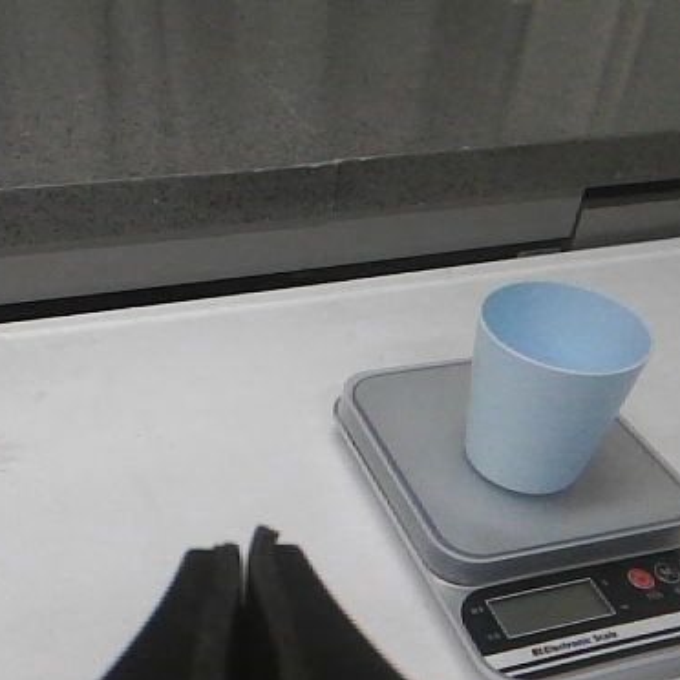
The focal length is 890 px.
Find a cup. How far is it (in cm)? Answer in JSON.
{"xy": [562, 351], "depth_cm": 44.2}
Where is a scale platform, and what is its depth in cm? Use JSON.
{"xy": [591, 580], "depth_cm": 41.5}
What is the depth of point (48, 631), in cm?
40.3
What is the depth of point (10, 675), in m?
0.385
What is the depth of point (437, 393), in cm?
49.7
